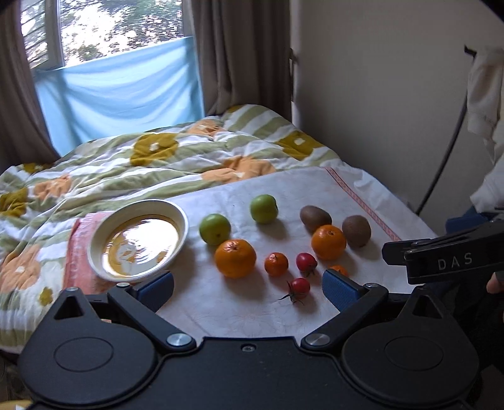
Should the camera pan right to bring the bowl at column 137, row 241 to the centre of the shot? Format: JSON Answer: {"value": "no"}
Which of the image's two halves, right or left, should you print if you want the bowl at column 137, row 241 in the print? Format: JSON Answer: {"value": "left"}
